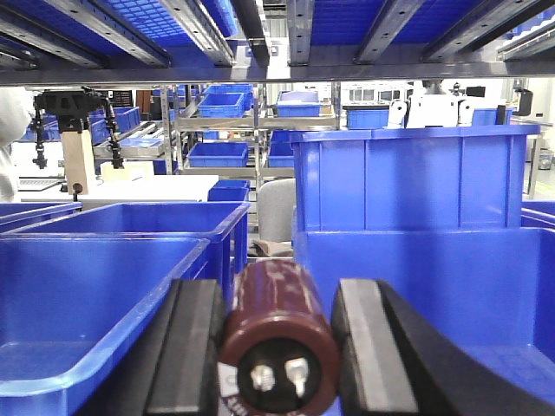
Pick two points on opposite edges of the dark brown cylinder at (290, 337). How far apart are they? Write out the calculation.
True size ≈ 2.4 cm
Endpoints: (223, 337), (333, 337)
Size in pixels = 333 − 223 = 110 px
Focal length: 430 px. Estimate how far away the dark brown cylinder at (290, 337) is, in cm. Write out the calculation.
Depth = focal length × true size / size in pixels = 430 × 2.4 / 110 = 9.4 cm
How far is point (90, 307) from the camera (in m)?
0.628
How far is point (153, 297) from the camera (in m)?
0.370
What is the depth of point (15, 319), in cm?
63.4
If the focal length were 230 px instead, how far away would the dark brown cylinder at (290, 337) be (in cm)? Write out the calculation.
Depth = focal length × true size / size in pixels = 230 × 2.4 / 110 = 5.0 cm
